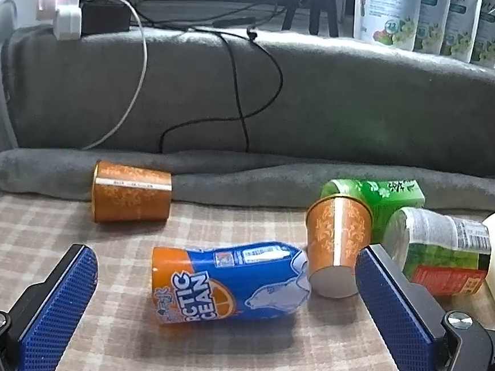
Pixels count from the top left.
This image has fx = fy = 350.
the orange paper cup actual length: 85 millimeters
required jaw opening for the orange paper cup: 60 millimeters
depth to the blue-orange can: 246 millimeters
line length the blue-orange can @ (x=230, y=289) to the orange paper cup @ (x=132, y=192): 160 millimeters
